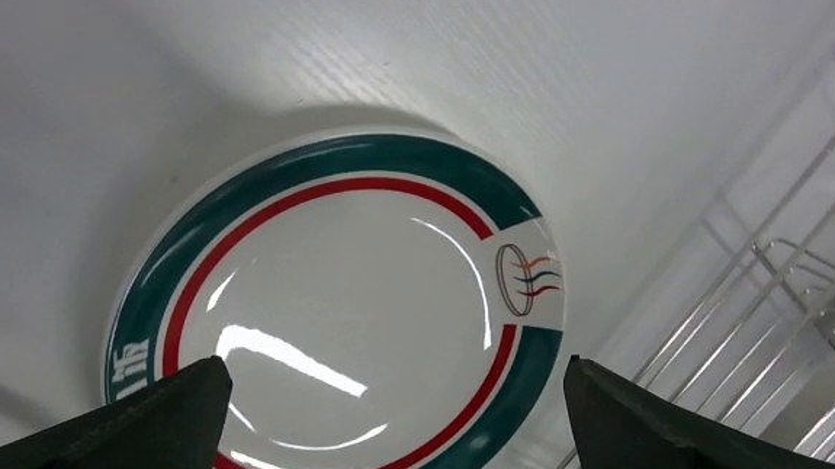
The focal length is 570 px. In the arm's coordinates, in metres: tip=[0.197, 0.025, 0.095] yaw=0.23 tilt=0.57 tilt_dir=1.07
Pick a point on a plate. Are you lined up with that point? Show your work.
Plate: pixel (371, 276)
Where the gripper would land: (309, 250)
Gap right in the picture ≈ 0.025 m
Gap up in the picture ≈ -0.017 m
Picture right, in the arm's axes = (cos(yaw), sin(yaw)) = (cos(0.23), sin(0.23)) = (0.974, 0.228)
Picture up, in the arm's axes = (-sin(yaw), cos(yaw)) = (-0.228, 0.974)
Move = gap right × picture right + gap up × picture up = 0.025 × (0.974, 0.228) + (-0.017) × (-0.228, 0.974) = (0.028, -0.011) m
Target = tip + move = (0.197, 0.025) + (0.028, -0.011) = (0.225, 0.014) m
Length of the move = √(0.028² + (-0.011)²) = 0.030 m
Lined up (within 0.02 m)? 0.030 ≥ 0.02, so no
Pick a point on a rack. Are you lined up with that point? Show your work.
Rack: pixel (786, 243)
Where the gripper would land: (309, 250)
Gap right in the picture ≈ 0.281 m
Gap up in the picture ≈ -0.040 m
Picture right, in the arm's axes = (cos(yaw), sin(yaw)) = (cos(0.23), sin(0.23)) = (0.974, 0.228)
Picture up, in the arm's axes = (-sin(yaw), cos(yaw)) = (-0.228, 0.974)
Move = gap right × picture right + gap up × picture up = 0.281 × (0.974, 0.228) + (-0.040) × (-0.228, 0.974) = (0.283, 0.025) m
Target = tip + move = (0.197, 0.025) + (0.283, 0.025) = (0.480, 0.050) m
Length of the move = √(0.283² + 0.025²) = 0.284 m
Lined up (within 0.02 m)? 0.284 ≥ 0.02, so no
